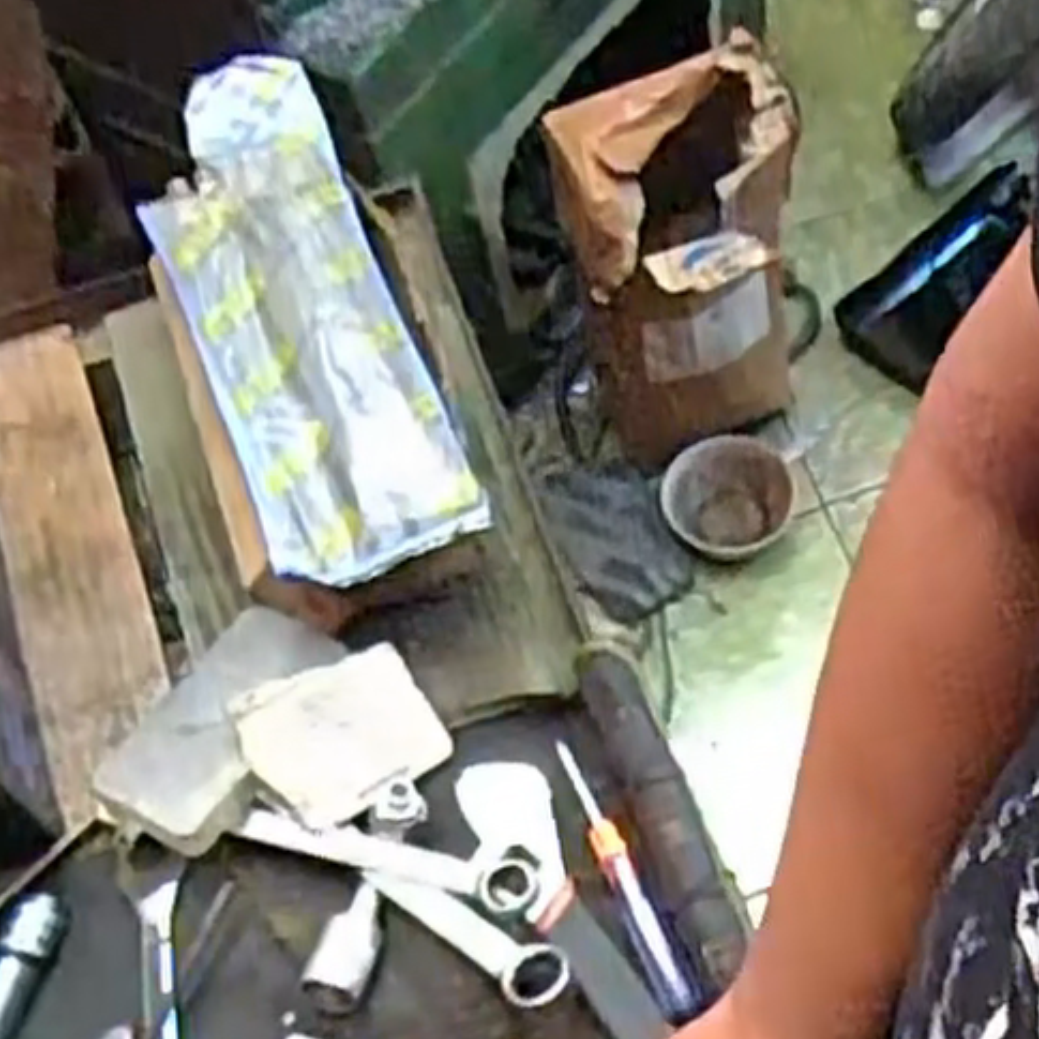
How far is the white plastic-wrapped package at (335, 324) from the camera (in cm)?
83.2
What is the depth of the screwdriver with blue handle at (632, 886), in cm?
73.0
